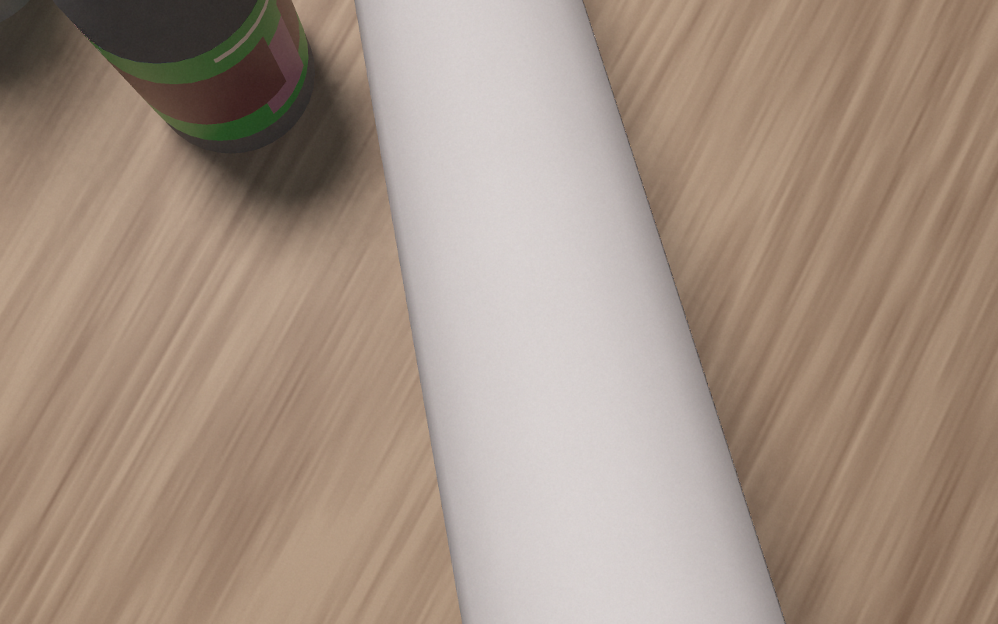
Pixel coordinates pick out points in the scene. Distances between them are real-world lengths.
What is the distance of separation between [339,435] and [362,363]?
0.023m

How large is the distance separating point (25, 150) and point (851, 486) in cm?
27.7

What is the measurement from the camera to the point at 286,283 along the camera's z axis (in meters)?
0.361

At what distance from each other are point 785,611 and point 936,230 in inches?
5.03

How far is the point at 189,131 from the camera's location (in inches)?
13.60

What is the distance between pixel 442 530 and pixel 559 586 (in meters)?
0.215

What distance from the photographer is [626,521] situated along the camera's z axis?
0.470 ft

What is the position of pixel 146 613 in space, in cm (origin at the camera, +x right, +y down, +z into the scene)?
(-10.5, 9.0, 34.8)

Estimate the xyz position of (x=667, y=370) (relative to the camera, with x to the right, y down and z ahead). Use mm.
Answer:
(23, 8, 158)

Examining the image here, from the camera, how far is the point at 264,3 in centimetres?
29.1

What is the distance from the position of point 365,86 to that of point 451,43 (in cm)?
18.6

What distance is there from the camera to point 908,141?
14.55 inches

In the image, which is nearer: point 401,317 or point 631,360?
point 631,360

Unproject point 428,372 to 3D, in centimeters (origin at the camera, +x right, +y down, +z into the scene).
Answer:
(-1.0, 0.9, 17.0)

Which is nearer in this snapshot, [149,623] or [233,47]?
[233,47]

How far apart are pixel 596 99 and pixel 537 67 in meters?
0.011

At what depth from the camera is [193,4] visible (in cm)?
26.5

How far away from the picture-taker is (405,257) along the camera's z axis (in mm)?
184

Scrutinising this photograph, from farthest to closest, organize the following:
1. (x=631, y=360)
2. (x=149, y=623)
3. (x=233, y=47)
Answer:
(x=149, y=623)
(x=233, y=47)
(x=631, y=360)

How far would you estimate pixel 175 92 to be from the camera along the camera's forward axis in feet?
1.002

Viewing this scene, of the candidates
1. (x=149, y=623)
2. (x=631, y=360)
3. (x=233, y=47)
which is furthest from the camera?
(x=149, y=623)

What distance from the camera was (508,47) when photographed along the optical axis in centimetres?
18.7
